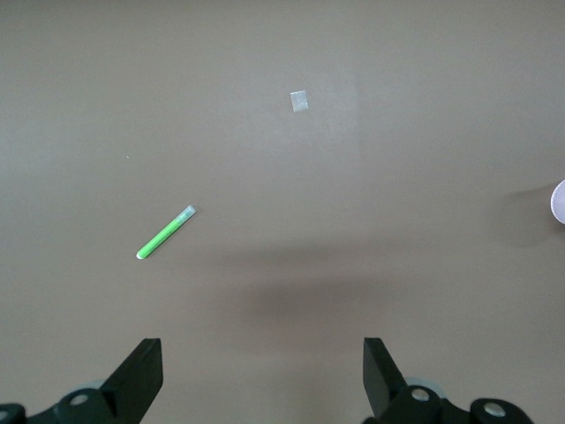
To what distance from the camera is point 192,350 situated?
618mm

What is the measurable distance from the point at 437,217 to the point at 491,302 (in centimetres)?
17.3

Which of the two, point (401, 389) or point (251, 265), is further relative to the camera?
point (251, 265)

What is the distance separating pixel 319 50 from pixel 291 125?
12.0 centimetres

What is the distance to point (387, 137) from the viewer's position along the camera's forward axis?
538mm

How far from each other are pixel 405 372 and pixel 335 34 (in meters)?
0.57

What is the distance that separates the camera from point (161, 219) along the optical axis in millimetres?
585

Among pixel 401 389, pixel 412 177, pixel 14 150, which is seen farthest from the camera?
pixel 14 150

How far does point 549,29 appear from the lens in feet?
1.64

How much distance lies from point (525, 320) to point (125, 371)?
2.137 feet

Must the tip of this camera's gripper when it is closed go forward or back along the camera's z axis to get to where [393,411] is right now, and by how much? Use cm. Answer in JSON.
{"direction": "back", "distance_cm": 6.6}

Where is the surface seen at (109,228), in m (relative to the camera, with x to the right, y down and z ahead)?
(-0.306, 0.022, 0.594)

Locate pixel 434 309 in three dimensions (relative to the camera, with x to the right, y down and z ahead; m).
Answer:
(0.253, 0.158, 0.575)

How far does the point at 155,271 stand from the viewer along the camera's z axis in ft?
1.97

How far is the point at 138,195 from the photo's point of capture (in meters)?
0.58

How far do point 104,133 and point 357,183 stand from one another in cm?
42.7

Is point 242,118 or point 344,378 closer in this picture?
point 242,118

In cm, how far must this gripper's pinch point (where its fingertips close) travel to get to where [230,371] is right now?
51.3

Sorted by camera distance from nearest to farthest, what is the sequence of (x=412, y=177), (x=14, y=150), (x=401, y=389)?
(x=401, y=389) < (x=412, y=177) < (x=14, y=150)

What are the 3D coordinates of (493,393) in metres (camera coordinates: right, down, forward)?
(0.363, 0.309, 0.590)

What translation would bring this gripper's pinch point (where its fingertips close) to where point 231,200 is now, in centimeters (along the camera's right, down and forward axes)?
(-7.9, -8.7, 40.7)

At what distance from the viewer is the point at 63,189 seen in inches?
23.17

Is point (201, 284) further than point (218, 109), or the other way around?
point (201, 284)

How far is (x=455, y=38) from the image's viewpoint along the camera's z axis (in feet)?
1.67

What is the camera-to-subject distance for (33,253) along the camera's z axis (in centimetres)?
61.1

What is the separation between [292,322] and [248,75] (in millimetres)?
418

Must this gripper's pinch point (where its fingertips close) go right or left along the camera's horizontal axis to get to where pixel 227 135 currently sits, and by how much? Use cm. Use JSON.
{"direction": "left", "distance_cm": 8.4}
